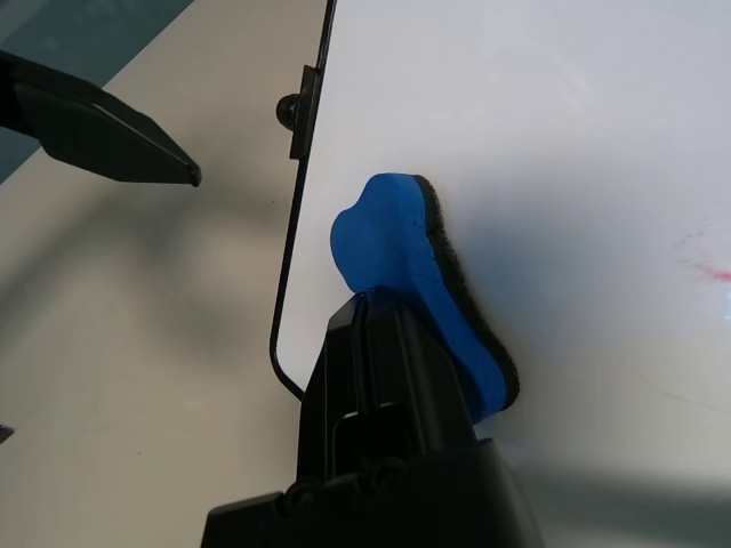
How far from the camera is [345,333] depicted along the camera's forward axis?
95mm

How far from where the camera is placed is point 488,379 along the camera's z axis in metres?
0.101

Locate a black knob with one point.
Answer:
(288, 111)

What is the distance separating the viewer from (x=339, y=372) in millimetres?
86

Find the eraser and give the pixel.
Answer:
(388, 234)
